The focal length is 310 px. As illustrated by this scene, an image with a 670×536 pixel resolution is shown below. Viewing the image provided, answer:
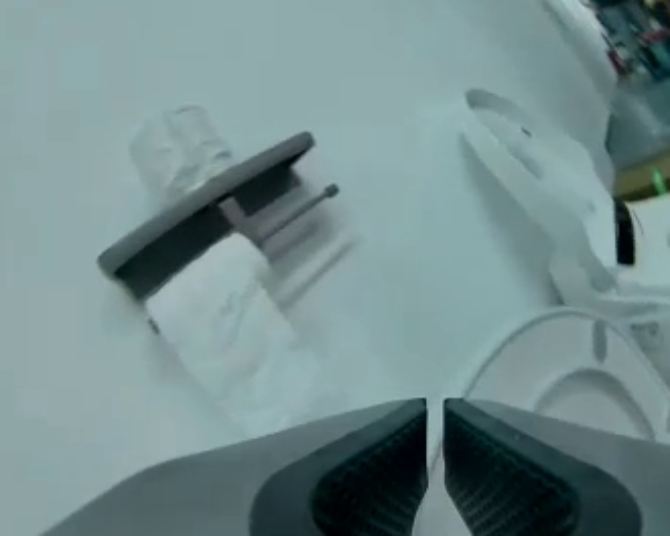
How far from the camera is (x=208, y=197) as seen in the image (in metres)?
0.37

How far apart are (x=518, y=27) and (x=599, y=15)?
3.16 m

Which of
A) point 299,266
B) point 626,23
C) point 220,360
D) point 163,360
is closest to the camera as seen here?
point 220,360

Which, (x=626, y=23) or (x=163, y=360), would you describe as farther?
(x=626, y=23)

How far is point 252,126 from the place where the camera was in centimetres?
52.3

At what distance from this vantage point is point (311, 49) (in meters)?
0.61

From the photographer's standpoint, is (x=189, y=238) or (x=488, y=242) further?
(x=488, y=242)

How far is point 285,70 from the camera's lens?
571 mm

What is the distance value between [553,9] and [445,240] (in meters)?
3.02

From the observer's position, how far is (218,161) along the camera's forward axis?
38.6 cm

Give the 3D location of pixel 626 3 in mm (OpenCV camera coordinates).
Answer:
(3297, -3404, 1846)

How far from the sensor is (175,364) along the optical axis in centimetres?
41.0

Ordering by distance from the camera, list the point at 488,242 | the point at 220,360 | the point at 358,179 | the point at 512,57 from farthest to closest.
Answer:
the point at 512,57 > the point at 488,242 > the point at 358,179 > the point at 220,360

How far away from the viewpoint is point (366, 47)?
2.197 feet

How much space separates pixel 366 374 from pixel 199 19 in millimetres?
746

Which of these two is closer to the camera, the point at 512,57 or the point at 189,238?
the point at 189,238

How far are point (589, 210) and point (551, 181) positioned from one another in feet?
0.54

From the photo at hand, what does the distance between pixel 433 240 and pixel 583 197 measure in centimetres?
54.8

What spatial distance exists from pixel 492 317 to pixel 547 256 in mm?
334

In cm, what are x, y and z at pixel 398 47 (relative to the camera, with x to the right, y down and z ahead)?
(14.1, -60.9, 72.0)

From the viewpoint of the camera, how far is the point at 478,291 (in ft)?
2.06

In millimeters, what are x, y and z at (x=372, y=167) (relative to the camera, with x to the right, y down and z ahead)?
(69, -203, 599)

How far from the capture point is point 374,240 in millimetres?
563
